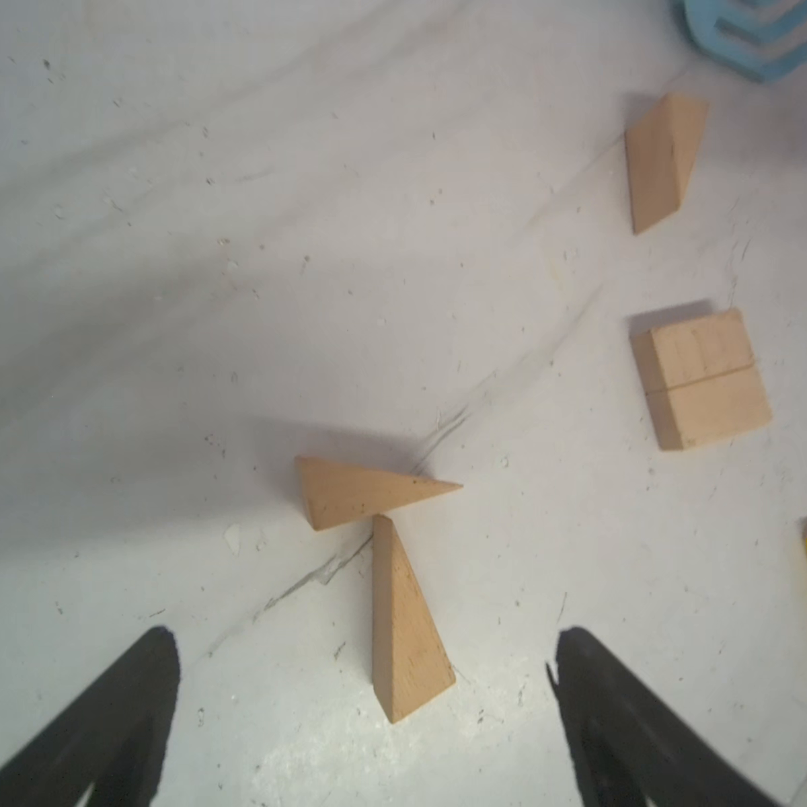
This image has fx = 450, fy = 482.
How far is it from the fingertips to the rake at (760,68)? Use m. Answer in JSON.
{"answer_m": 0.390}
